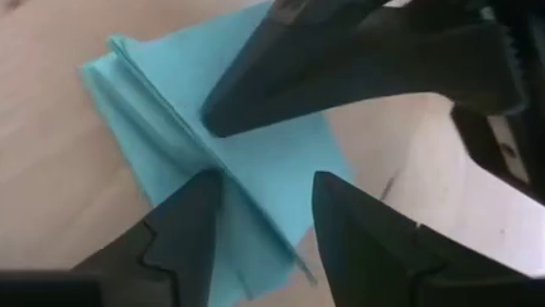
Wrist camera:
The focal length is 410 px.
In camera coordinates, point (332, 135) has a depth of 15.8 cm.
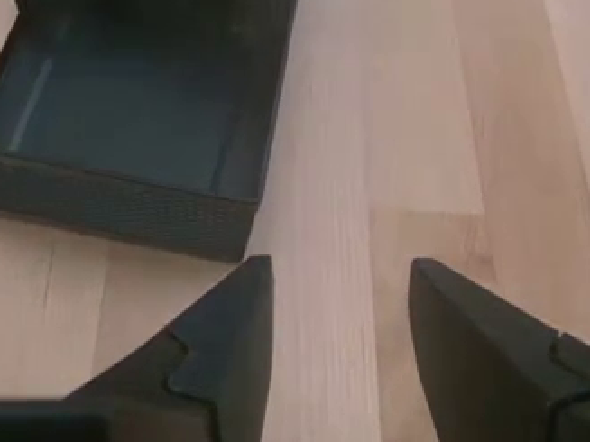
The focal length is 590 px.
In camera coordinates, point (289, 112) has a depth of 23.1 cm.
